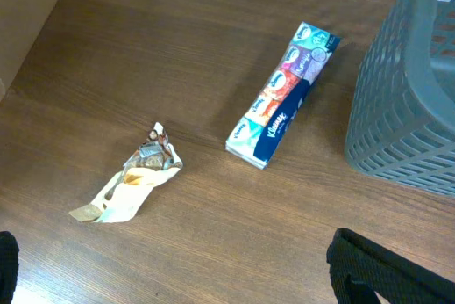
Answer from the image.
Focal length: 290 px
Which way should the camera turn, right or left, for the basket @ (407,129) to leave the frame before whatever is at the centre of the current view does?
left
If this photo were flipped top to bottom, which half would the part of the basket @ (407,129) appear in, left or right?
right
